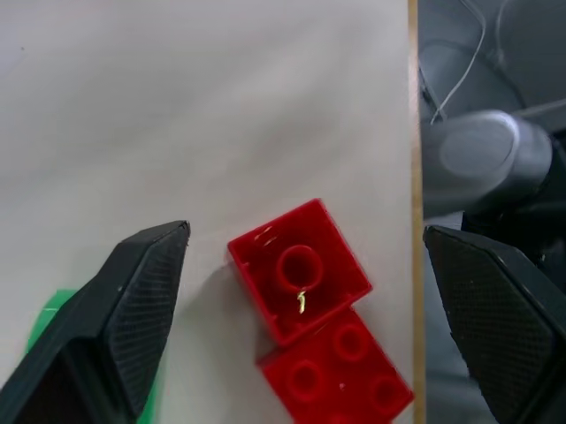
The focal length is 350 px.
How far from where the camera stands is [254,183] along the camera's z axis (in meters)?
0.13

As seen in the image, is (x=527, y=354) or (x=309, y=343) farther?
(x=309, y=343)

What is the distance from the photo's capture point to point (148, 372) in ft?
0.23

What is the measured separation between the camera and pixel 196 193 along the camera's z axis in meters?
0.13

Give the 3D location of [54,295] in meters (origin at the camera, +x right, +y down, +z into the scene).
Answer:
(-0.070, 0.025, 0.105)

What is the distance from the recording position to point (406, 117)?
16.2 cm

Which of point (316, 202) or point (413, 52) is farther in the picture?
point (413, 52)

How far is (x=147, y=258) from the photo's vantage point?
0.07 m

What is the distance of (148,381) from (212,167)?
0.264 ft

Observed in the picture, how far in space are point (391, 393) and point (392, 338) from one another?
2.6cm

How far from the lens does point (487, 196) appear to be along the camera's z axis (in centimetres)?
30.5

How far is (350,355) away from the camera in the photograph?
0.10 m

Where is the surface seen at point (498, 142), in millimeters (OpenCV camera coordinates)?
(183, -60, 293)

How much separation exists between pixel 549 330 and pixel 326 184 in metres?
0.09

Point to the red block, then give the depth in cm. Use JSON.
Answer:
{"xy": [309, 305], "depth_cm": 10.9}

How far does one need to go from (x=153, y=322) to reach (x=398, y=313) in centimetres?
8.8

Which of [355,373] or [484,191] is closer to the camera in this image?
[355,373]

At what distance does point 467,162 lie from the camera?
30.4 cm
